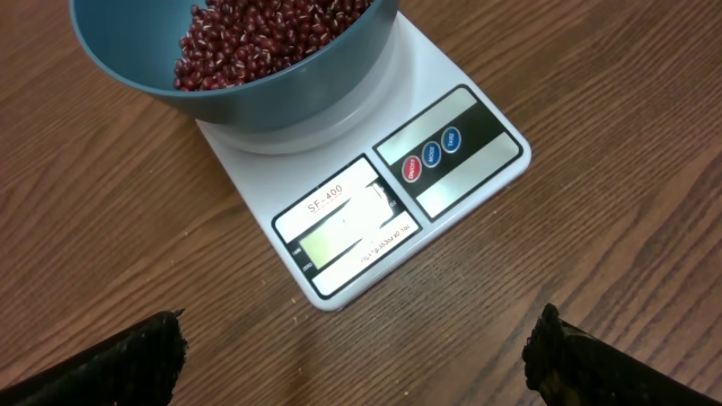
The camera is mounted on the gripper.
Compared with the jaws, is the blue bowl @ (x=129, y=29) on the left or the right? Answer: Hmm, left.
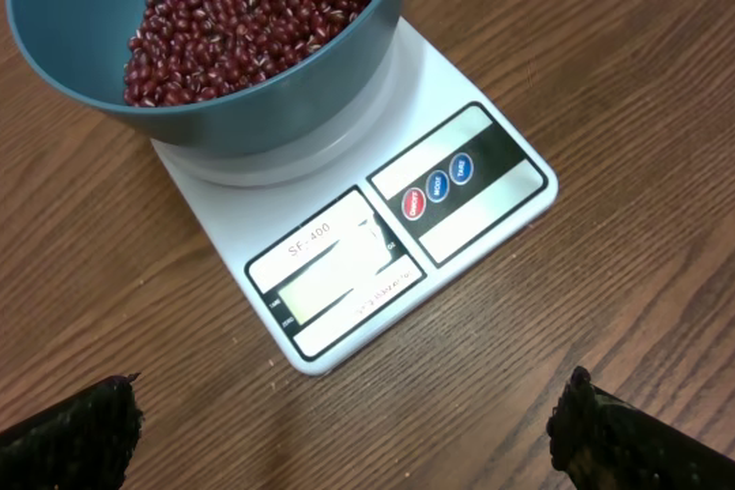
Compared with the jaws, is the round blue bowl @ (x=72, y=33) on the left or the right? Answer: Hmm, left.
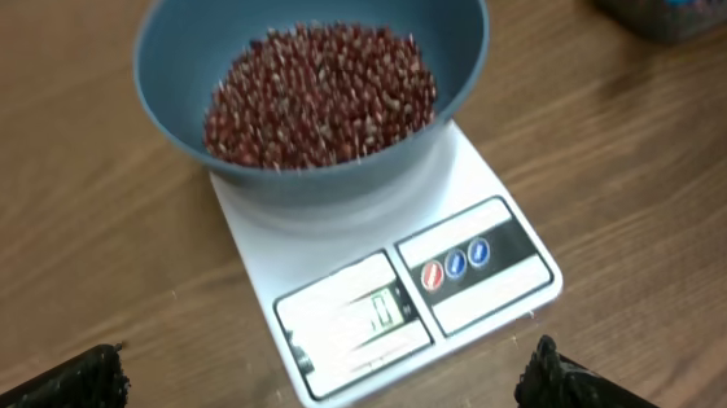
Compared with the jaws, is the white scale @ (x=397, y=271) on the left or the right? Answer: Hmm, right.
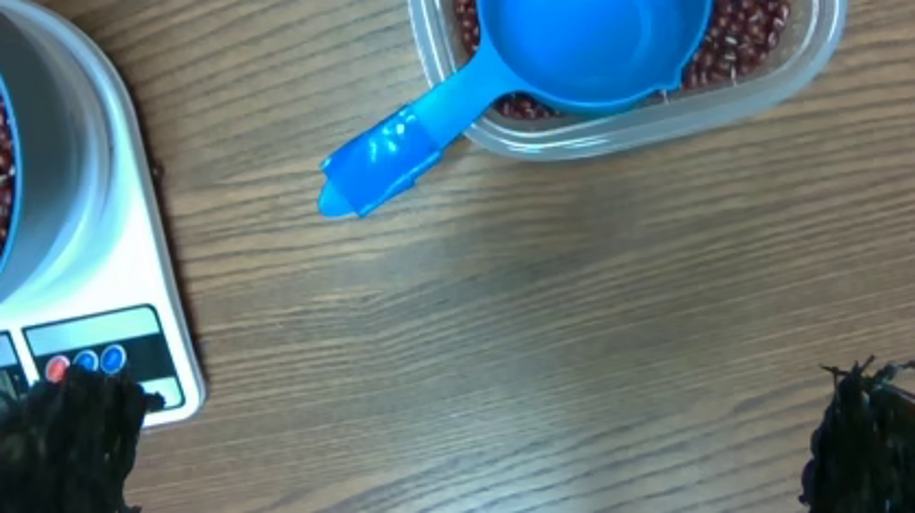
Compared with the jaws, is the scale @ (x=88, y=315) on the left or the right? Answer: Hmm, left.
